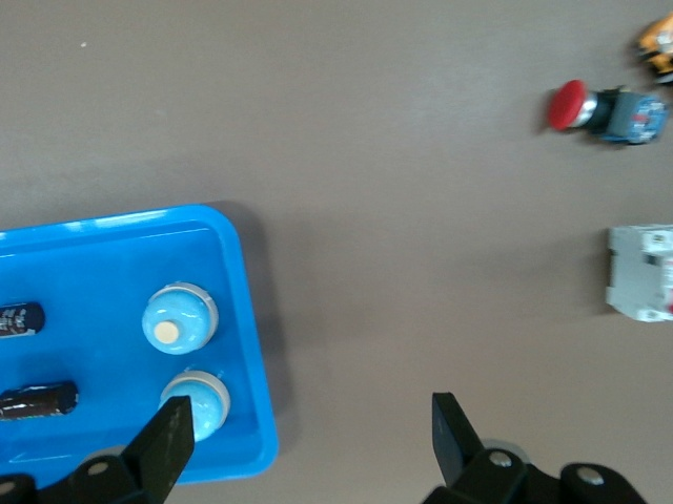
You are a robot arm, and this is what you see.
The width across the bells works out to 2.4in.
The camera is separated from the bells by 13.6in.
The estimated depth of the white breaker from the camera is 12.7in.
